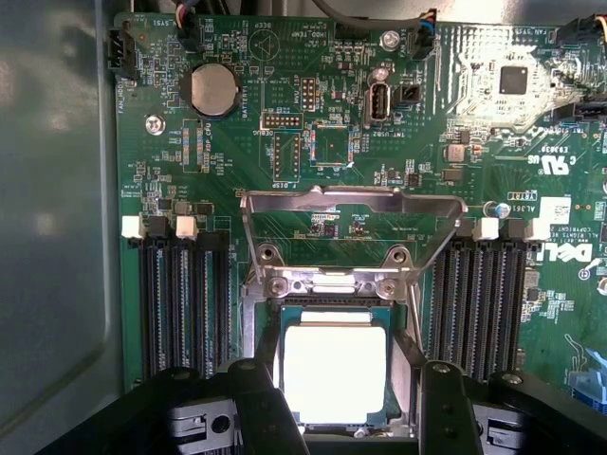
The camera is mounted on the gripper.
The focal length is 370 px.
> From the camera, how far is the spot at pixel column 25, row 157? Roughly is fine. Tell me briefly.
Around 11 centimeters.
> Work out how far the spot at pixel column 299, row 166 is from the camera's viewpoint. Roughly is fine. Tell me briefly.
Looks like 15 centimeters.
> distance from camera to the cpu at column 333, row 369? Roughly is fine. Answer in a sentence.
The cpu at column 333, row 369 sits about 15 centimeters away.
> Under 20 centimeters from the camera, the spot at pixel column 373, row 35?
Yes.
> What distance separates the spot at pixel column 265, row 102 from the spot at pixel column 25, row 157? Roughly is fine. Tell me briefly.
roughly 8 centimeters
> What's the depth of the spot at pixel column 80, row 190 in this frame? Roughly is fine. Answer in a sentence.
That's 13 centimeters.
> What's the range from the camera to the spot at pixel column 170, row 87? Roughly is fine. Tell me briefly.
Roughly 15 centimeters.
